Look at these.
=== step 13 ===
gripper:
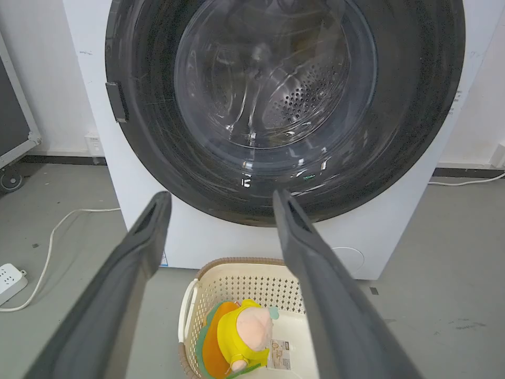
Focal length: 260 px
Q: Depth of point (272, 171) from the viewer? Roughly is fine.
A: 0.49 meters from the camera.
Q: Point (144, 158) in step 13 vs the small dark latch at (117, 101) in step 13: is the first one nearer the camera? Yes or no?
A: No
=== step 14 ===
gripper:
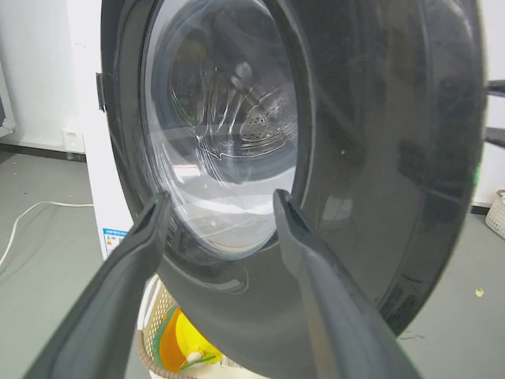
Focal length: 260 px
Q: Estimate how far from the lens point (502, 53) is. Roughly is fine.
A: It's 0.88 meters away.
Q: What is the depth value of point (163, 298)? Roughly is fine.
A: Depth: 0.49 meters.
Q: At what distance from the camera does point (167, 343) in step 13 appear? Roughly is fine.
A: It's roughly 0.53 meters from the lens.
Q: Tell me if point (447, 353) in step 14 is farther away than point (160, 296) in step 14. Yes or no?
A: Yes
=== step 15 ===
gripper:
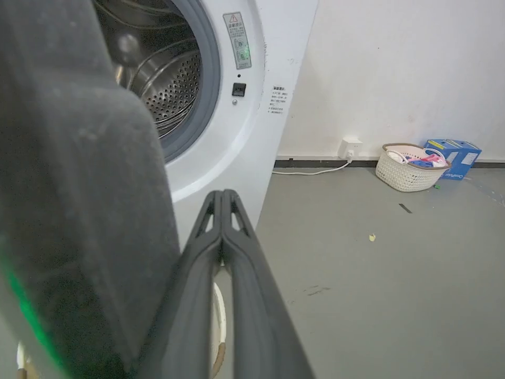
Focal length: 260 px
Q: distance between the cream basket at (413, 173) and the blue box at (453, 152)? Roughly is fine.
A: It's about 0.34 meters.
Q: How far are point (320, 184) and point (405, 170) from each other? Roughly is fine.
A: It's about 0.38 meters.
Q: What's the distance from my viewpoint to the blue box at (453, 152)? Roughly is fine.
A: Roughly 1.32 meters from the viewpoint.
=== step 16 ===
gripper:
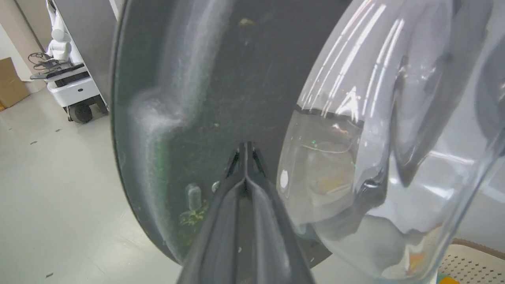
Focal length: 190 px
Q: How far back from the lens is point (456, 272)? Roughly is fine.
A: I'd estimate 0.38 meters.
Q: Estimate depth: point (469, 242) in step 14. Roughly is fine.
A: It's 1.05 meters away.
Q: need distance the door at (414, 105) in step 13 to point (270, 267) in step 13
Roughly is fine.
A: Around 0.38 meters.
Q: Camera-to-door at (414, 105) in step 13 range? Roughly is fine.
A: The camera is 0.37 meters from the door at (414, 105) in step 13.
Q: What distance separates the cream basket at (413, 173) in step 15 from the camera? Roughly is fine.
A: About 1.19 meters.
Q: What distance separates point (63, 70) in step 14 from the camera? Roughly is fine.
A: 0.88 meters or so.
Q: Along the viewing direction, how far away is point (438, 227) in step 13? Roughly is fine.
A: I'd say 0.86 meters.
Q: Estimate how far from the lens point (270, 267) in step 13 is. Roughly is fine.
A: 0.54 meters.
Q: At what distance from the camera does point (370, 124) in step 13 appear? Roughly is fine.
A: Somewhere near 0.41 meters.
